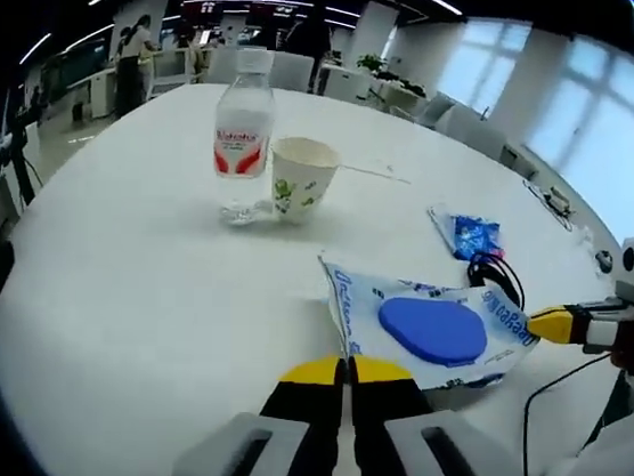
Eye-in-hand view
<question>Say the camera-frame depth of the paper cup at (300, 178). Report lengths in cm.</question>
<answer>22.2 cm</answer>
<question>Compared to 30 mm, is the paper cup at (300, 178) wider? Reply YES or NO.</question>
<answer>YES</answer>
